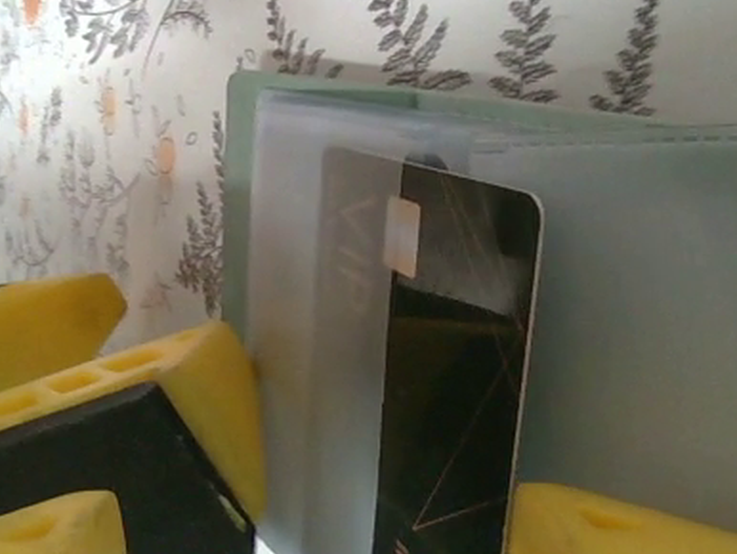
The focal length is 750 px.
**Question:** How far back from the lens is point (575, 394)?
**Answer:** about 9.4 cm

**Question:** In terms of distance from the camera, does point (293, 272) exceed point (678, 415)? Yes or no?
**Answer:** yes

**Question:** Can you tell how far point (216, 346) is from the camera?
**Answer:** about 14.2 cm

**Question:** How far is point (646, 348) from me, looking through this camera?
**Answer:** about 8.6 cm

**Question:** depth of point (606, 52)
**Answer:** about 9.9 cm

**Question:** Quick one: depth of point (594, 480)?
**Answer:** about 9.3 cm

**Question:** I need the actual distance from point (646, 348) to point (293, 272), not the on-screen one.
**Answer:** about 7.2 cm

